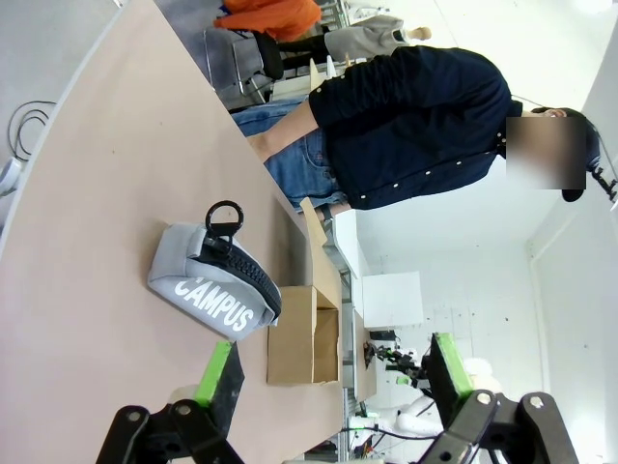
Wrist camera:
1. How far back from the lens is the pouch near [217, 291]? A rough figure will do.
It's about 0.4 meters away.
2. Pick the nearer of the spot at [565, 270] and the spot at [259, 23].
It looks like the spot at [259, 23] is nearer.
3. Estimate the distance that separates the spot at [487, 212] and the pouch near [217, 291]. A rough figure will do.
Around 3.0 meters.
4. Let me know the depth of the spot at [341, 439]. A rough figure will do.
That's 1.8 meters.
